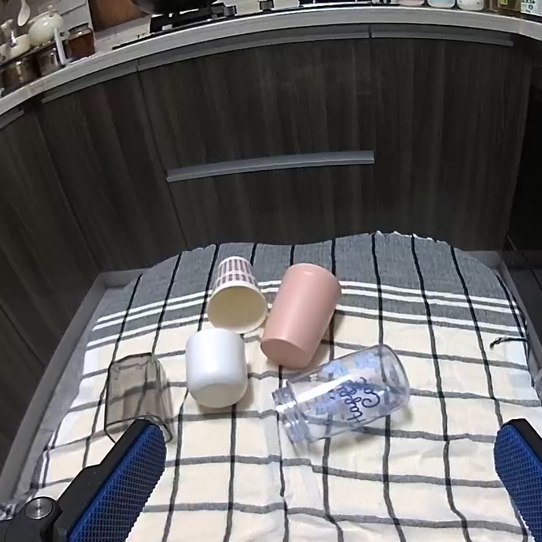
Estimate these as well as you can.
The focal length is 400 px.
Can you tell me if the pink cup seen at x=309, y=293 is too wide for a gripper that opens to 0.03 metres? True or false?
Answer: True.
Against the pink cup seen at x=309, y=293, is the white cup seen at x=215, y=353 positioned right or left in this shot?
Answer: left
